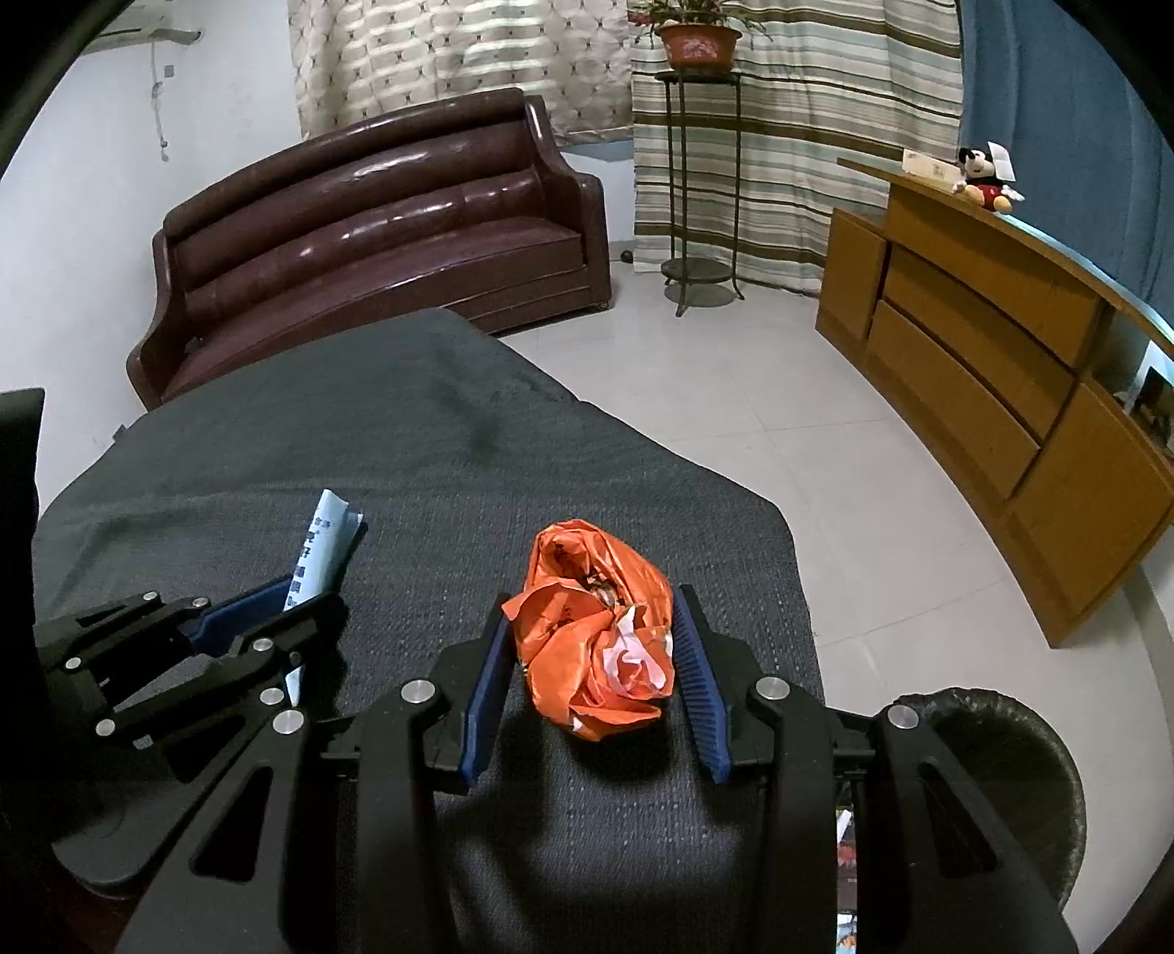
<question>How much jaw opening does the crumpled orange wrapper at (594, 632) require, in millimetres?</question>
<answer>38 millimetres.</answer>
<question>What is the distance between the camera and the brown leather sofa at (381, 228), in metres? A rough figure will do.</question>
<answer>1.44 metres.</answer>
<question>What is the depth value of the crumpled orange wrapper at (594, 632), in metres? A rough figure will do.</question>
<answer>0.09 metres.</answer>
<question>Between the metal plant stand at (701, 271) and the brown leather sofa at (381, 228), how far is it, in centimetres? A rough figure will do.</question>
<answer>130 centimetres.</answer>
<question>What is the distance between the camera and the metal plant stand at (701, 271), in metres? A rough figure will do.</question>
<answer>1.57 metres.</answer>
